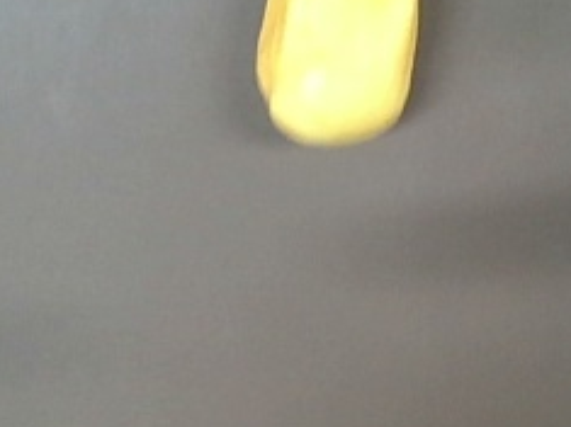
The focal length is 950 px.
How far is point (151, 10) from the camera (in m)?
0.365
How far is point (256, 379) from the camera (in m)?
0.402
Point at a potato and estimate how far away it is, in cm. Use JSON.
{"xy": [341, 10], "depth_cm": 32.3}
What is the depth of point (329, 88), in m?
0.331
